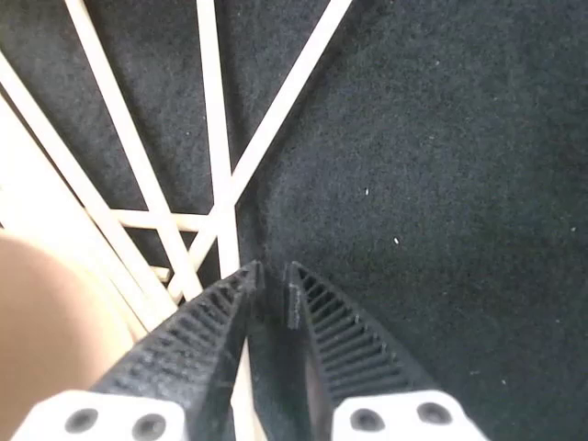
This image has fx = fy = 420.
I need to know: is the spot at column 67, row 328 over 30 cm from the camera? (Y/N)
N

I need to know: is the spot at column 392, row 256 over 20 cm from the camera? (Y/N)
N

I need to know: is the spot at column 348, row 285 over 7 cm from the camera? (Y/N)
Y

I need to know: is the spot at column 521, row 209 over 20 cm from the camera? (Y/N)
N

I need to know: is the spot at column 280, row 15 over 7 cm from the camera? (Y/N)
Y

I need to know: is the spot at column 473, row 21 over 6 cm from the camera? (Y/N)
Y

